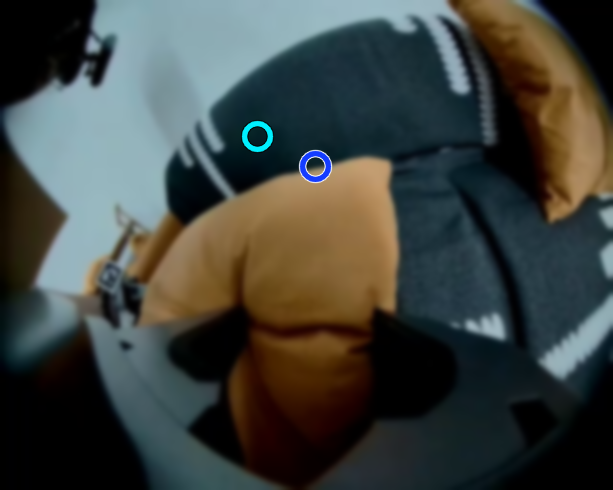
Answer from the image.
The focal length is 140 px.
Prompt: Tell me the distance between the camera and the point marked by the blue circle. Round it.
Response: 0.29 m

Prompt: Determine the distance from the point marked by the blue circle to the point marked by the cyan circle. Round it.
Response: 0.14 m

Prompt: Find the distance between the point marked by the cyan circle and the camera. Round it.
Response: 0.26 m

